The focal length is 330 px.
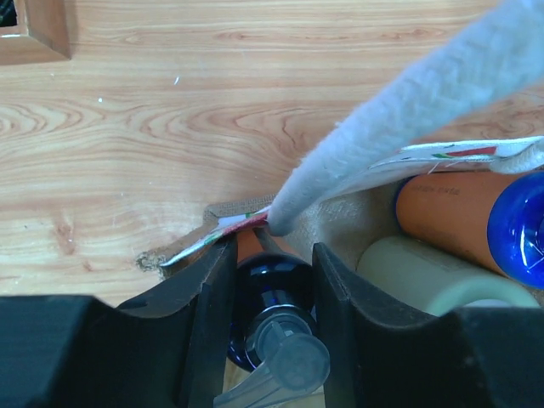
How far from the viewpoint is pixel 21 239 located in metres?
0.28

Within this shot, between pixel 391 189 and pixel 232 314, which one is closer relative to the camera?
pixel 232 314

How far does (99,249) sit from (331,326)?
0.814 feet

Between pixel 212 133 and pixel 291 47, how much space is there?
95 millimetres

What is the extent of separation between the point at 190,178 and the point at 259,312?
181 mm

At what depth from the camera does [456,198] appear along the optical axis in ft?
0.62

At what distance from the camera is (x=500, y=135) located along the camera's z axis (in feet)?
0.92

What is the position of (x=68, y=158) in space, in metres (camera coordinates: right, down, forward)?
(-0.173, -0.040, 0.271)

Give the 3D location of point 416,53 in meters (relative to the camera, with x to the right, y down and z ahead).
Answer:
(0.115, -0.127, 0.272)

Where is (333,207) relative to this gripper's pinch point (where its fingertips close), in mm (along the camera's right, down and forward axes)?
(48, -18, 131)

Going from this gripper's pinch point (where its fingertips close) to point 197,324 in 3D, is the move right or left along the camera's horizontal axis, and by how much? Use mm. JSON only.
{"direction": "left", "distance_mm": 17}

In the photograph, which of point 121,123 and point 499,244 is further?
point 121,123

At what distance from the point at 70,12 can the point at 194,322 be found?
11.88 inches

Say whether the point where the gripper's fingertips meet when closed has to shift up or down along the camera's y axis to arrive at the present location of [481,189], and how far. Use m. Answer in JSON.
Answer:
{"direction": "up", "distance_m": 0.028}

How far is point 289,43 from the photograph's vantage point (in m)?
0.27

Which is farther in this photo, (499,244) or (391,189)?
(391,189)

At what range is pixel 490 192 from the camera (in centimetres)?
16.3

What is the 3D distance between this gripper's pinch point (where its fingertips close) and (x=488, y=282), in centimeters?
10.7

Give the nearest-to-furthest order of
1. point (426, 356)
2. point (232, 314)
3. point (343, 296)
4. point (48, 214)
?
point (426, 356) → point (343, 296) → point (232, 314) → point (48, 214)

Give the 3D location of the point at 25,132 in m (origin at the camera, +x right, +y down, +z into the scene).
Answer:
(-0.206, -0.061, 0.269)

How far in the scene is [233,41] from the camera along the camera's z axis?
0.877ft

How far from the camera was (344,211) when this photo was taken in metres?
0.28

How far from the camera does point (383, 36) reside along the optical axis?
0.27m

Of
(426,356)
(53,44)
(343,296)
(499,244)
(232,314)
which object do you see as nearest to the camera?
(426,356)

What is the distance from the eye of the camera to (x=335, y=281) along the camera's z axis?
0.316ft

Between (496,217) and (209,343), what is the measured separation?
0.463 feet

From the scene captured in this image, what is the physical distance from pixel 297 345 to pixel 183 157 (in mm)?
213
